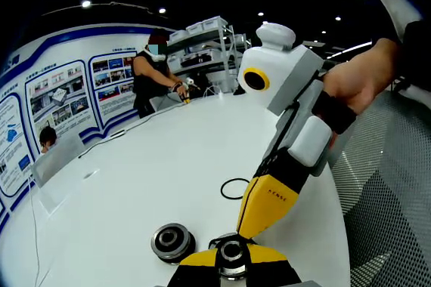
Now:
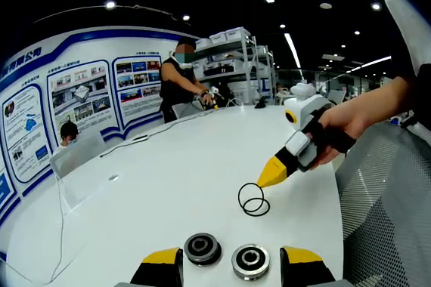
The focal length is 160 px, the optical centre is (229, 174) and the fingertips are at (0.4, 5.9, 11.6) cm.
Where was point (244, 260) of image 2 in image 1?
[224, 255]
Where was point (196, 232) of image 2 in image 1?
[167, 223]
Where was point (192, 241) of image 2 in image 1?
[160, 233]
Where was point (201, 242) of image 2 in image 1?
[170, 235]
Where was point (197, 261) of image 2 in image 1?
[168, 259]
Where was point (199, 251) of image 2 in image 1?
[168, 246]
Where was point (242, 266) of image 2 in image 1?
[223, 263]
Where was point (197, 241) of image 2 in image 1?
[165, 233]
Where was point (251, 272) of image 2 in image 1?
[235, 270]
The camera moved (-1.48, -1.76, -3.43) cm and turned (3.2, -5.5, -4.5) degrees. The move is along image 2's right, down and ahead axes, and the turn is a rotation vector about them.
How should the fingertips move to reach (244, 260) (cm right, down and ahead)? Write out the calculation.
In image 1: (224, 255)
Lens distortion: too large to triangulate
Depth by eye ~ 15.0 cm
Right of the camera ~ 1.6 cm
Down from the camera ~ 9.0 cm
From the fingertips = (right, down, depth) - fingertips = (1.6, 9.0, 15.0) - (0.4, 5.9, 11.6) = (1.2, 3.1, 3.4) cm
If I closed now, would that point be between the fingertips? no
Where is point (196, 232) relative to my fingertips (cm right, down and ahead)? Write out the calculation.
In image 1: (167, 223)
Lens distortion: too large to triangulate
Depth by eye ~ 21.8 cm
Right of the camera ~ -4.7 cm
Down from the camera ~ 8.4 cm
From the fingertips = (right, down, depth) - fingertips = (-4.7, 8.4, 21.8) - (0.4, 5.9, 11.6) = (-5.1, 2.5, 10.2) cm
If I closed now, would that point be between the fingertips? no
